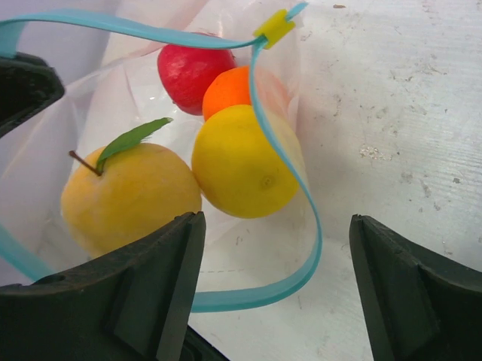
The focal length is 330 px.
The lemon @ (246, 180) doesn't move. Which way, right or left, does the green leaf need to travel in the image to reach it?
Answer: Right.
Moving the yellow leafed fruit @ (120, 204) toward the lemon: is that a move to the left or to the right in this view?
Answer: Right.
With the green leaf as the fixed target, is the yellow leafed fruit @ (120, 204) moved down or up in the image?
Answer: Up.
